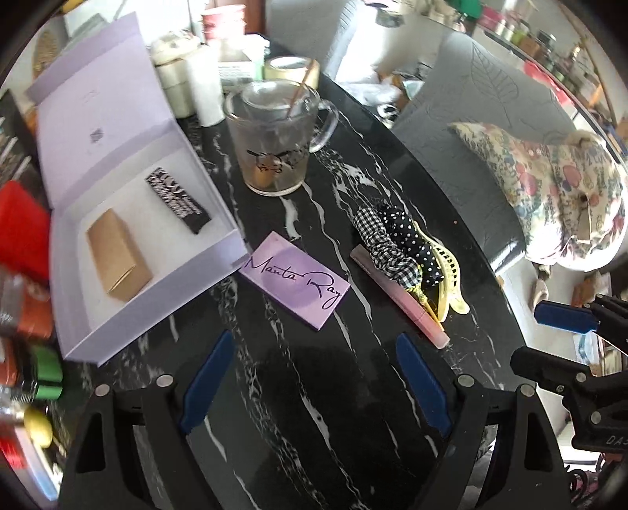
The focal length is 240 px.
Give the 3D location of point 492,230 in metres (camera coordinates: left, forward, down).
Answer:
(-0.331, 0.350, -0.064)

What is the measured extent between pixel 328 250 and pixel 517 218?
0.35m

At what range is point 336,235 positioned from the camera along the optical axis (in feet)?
0.81

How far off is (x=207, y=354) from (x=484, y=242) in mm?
469

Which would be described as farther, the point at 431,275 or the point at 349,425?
the point at 431,275

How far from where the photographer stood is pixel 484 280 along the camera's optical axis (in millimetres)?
243

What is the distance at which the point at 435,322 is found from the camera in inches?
8.16

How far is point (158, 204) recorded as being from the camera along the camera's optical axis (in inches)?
9.69

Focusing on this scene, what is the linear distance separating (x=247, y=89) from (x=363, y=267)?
0.698ft

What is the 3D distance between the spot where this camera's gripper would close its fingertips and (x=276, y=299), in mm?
80

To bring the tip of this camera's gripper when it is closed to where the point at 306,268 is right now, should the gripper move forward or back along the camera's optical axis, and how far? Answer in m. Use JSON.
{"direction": "forward", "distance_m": 0.084}

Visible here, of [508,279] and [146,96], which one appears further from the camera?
[508,279]

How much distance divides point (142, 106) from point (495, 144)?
20.15 inches

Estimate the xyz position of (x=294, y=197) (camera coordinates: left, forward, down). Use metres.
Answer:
(0.021, 0.263, -0.077)

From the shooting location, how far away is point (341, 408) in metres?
0.18

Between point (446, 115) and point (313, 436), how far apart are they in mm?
563

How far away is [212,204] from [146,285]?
4.57 inches

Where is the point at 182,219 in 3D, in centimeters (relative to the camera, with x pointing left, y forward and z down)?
(13.4, 21.9, -4.7)

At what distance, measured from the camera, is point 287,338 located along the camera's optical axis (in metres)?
0.21

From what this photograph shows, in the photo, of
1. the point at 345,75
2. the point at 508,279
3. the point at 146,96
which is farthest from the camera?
the point at 345,75

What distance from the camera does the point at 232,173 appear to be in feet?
0.90

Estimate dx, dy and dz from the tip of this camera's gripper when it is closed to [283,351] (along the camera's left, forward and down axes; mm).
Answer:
(26, 72, 41)

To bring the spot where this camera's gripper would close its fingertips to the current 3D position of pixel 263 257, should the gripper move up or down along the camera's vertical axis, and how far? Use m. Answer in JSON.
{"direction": "up", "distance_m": 0.042}

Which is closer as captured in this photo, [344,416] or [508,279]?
[344,416]

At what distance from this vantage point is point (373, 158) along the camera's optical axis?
0.979 feet

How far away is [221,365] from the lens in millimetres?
94

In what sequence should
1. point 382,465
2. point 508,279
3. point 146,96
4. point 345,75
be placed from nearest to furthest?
point 382,465 < point 146,96 < point 508,279 < point 345,75
